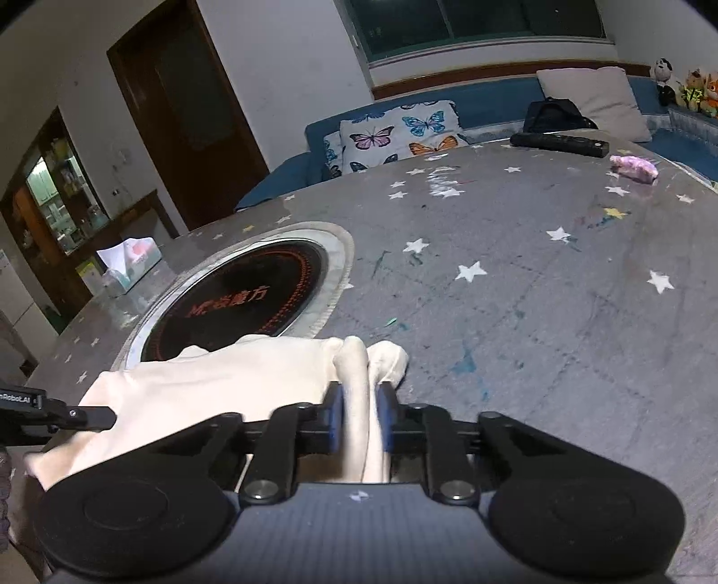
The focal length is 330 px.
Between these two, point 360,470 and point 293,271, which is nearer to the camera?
point 360,470

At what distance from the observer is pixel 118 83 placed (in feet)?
5.054

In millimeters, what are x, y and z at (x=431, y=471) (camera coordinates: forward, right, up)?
(62, 15, -33)

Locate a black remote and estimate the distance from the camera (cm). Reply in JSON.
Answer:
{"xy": [559, 143], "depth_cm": 37.7}

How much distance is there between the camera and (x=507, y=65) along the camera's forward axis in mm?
1554

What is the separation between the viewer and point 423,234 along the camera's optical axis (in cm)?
30.1

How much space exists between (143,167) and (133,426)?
2680mm

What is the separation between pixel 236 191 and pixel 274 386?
2445 mm

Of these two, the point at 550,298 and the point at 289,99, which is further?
the point at 289,99

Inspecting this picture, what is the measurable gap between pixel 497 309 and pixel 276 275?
23.4 cm

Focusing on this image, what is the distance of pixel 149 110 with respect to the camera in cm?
179.5

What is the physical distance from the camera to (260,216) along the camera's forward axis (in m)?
0.544

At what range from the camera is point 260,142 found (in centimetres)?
189.0

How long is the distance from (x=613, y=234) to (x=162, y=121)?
9.164ft

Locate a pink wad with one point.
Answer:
[634, 167]

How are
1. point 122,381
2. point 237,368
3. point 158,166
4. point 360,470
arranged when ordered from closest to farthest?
point 360,470 < point 237,368 < point 122,381 < point 158,166

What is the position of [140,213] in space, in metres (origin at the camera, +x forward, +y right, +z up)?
(2.004, -1.616, 0.721)

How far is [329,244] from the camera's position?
355 millimetres

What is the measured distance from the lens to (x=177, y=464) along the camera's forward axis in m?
0.058

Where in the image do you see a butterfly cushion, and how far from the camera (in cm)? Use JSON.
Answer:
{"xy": [395, 134], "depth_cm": 138.1}
